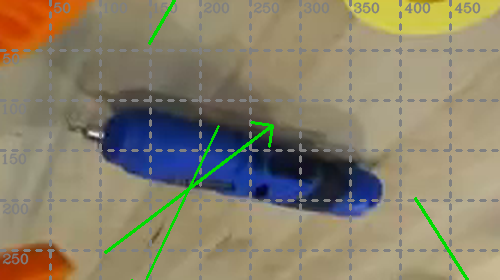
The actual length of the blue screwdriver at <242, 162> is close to 0.22 meters.
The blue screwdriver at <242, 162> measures 0.04 meters across.
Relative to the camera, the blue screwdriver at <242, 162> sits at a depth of 0.50 meters.
